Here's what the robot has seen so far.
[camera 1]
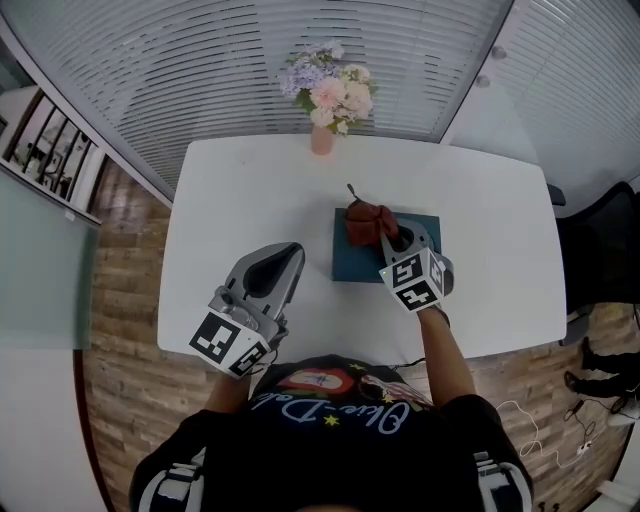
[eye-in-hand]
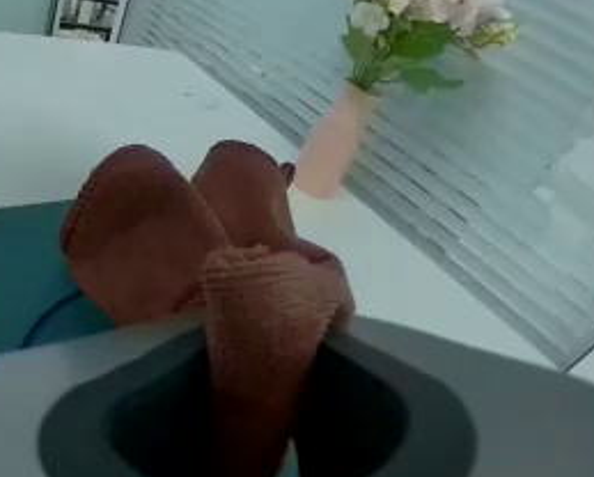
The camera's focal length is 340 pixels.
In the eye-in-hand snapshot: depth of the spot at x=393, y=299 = 0.322 meters.
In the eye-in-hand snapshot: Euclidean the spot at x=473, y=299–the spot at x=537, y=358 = 0.097 meters.
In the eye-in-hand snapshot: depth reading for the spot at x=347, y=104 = 0.333 meters.
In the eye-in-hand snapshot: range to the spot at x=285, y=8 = 0.438 meters.
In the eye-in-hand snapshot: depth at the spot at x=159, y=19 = 0.616 meters.
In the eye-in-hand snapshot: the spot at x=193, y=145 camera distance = 0.362 meters.
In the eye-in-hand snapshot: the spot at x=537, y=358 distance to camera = 0.346 meters.
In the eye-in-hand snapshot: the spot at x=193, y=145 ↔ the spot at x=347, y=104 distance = 0.175 meters.
